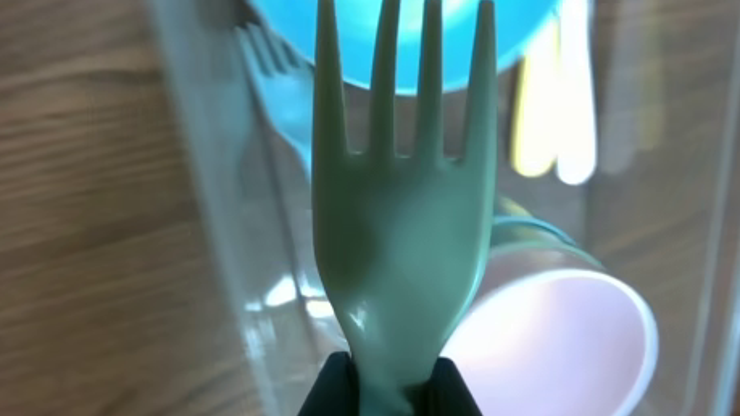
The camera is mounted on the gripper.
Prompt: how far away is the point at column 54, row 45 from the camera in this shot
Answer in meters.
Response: Approx. 0.213 meters.

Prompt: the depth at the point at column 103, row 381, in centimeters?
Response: Approx. 27.9 centimeters.

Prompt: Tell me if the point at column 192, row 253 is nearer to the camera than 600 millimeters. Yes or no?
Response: Yes.

